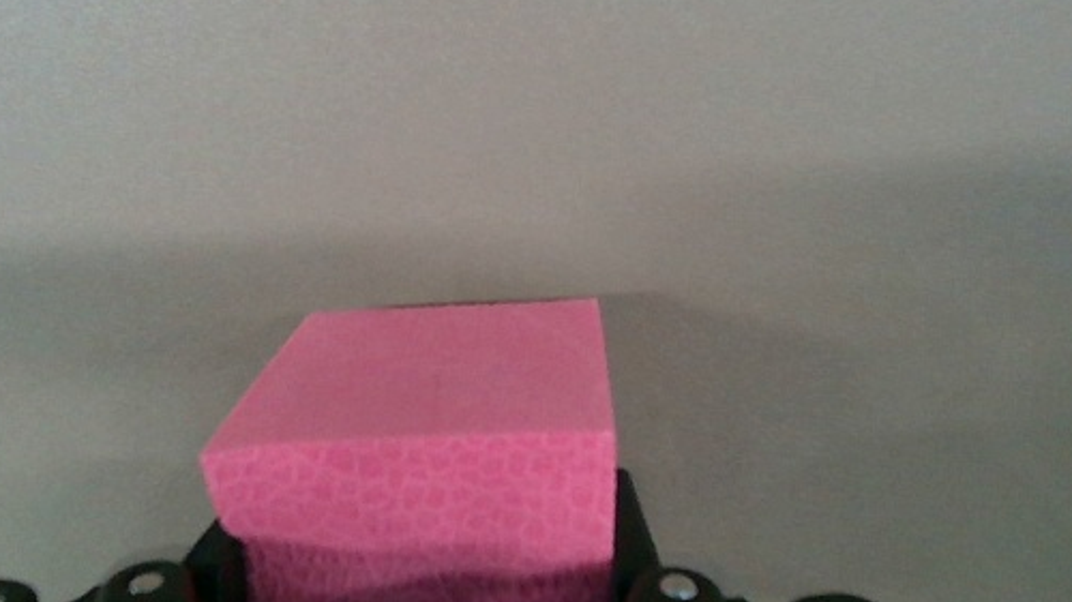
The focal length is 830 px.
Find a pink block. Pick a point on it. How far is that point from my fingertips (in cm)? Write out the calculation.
Where the fingertips would meet: at (441, 533), depth: about 16.4 cm
Pink block: at (412, 468), depth: about 12.0 cm
Forward = object depth - fingertip depth = 12.0 - 16.4 = -4.4 cm
Right of the fingertips: about -0.1 cm
Down from the fingertips: about -2.6 cm
Distance = sqrt(forward^2 + right^2 + down^2) = sqrt((-4.4)^2 + (-0.1)^2 + (-2.6)^2) = 5.1 cm
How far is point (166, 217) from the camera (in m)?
0.19
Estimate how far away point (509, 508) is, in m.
0.12
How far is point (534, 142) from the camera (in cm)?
18.1
